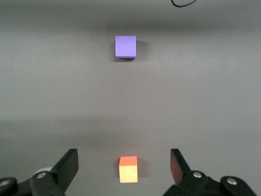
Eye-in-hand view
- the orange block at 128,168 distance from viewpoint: 53.2 centimetres
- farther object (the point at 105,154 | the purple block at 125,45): the point at 105,154
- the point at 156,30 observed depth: 51.0 centimetres
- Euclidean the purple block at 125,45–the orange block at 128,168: 39.7 centimetres
